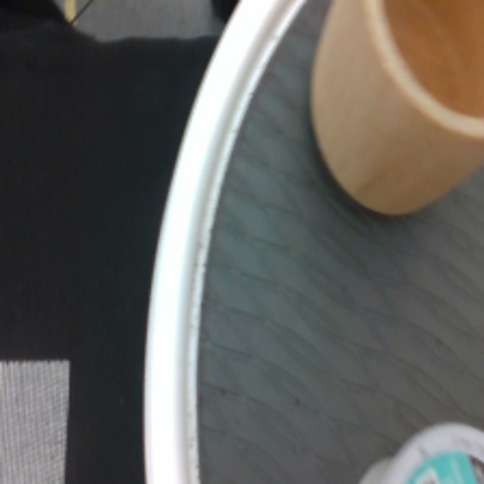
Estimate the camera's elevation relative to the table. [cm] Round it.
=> It's 19 centimetres up.
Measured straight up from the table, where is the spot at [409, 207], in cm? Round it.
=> Its height is 2 centimetres.
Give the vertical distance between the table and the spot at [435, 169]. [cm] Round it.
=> It's 4 centimetres up.
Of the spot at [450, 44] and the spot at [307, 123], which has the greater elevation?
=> The spot at [450, 44] is higher.
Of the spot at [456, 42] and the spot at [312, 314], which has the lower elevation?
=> The spot at [312, 314] is lower.
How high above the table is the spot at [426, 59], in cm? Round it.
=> It's 2 centimetres up.
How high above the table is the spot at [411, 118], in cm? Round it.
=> It's 6 centimetres up.
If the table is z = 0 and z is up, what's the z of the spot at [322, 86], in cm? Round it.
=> Its height is 2 centimetres.
